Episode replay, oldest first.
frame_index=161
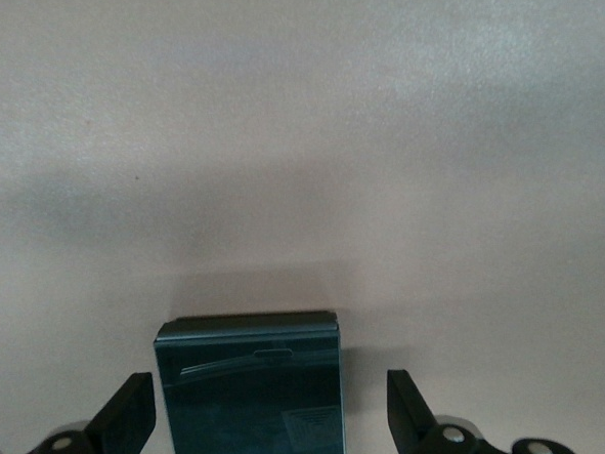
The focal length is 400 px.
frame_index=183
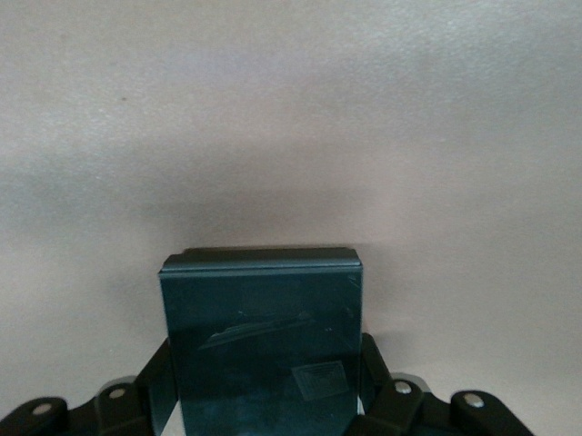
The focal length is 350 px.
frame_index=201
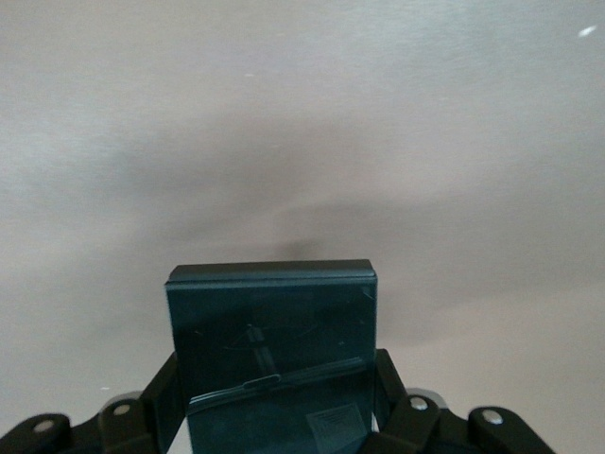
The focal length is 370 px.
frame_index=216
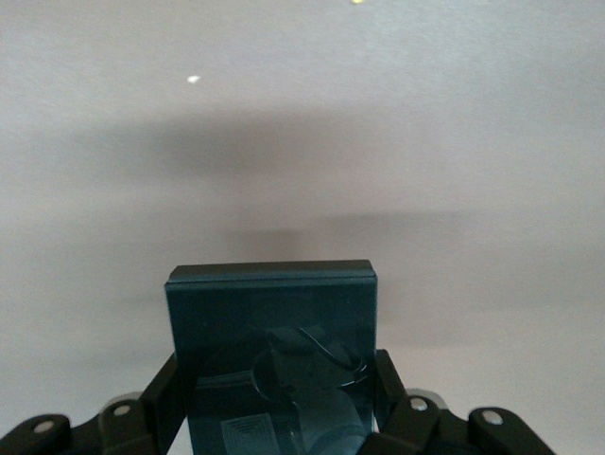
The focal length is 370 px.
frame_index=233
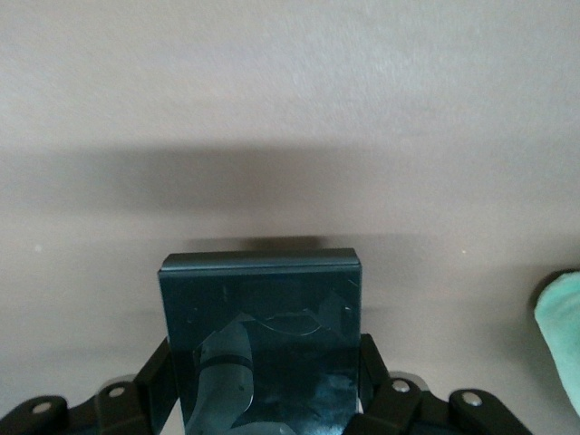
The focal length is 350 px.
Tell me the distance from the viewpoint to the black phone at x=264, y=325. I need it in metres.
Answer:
About 0.127 meters from the camera.
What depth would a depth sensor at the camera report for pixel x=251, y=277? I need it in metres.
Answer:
0.121 meters from the camera.
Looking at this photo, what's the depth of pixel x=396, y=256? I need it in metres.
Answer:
It's about 0.163 meters away.
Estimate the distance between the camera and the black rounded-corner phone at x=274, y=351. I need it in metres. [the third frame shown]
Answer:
0.126 meters.
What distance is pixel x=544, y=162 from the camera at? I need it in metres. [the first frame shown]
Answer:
Roughly 0.148 meters from the viewpoint.
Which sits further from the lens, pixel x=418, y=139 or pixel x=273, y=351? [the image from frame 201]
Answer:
Pixel x=418, y=139, it's more distant.
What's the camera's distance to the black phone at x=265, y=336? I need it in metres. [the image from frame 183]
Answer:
Roughly 0.126 meters.
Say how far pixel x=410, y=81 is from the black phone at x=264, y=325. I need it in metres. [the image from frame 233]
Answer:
About 0.113 meters apart.
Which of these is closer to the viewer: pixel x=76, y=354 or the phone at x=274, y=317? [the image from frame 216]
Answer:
Pretty sure it's the phone at x=274, y=317.
